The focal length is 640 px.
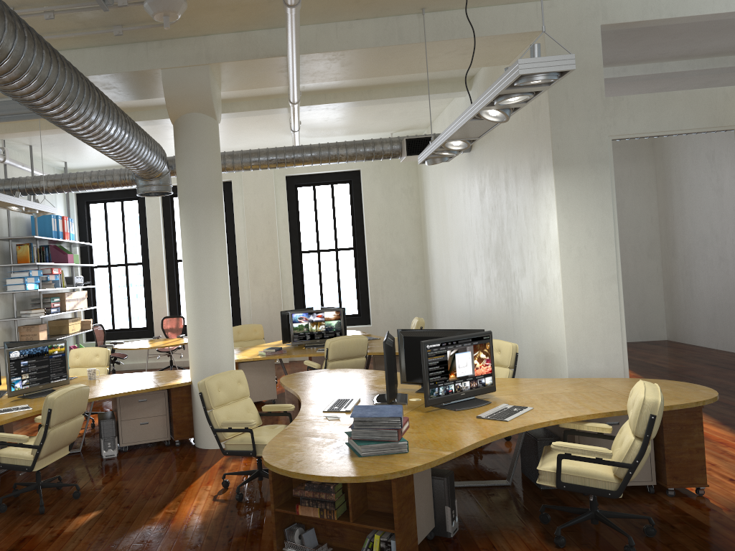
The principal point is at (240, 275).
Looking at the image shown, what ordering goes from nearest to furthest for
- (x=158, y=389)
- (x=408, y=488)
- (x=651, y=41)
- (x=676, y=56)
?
(x=408, y=488), (x=158, y=389), (x=651, y=41), (x=676, y=56)

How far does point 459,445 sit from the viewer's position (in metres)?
3.97

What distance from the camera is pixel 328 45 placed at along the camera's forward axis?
659 centimetres

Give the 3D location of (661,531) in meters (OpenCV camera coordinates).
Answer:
(2.80, 1.70, 4.23)

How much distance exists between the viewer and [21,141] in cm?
1093

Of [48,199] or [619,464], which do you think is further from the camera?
[48,199]

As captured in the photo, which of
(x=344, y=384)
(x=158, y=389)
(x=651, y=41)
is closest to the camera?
(x=344, y=384)

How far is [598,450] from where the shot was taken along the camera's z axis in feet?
12.8

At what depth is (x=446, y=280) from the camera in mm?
11348

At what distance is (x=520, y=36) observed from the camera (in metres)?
6.51

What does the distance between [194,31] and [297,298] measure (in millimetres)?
7938

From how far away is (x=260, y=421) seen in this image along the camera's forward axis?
587cm

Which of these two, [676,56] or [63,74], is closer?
[63,74]

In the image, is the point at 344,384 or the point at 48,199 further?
the point at 48,199

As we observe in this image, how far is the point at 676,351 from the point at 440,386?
9.03 meters

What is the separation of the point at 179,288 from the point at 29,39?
391 inches

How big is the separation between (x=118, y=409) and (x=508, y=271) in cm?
505

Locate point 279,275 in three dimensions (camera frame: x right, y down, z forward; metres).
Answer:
(0.82, 0.01, 13.32)

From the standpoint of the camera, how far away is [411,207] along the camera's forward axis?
13.3 metres

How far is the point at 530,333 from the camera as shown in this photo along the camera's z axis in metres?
7.35

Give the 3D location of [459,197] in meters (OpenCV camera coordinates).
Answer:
(3.47, -1.24, 10.11)

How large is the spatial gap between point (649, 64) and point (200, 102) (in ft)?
21.3

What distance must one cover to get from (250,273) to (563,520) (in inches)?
365
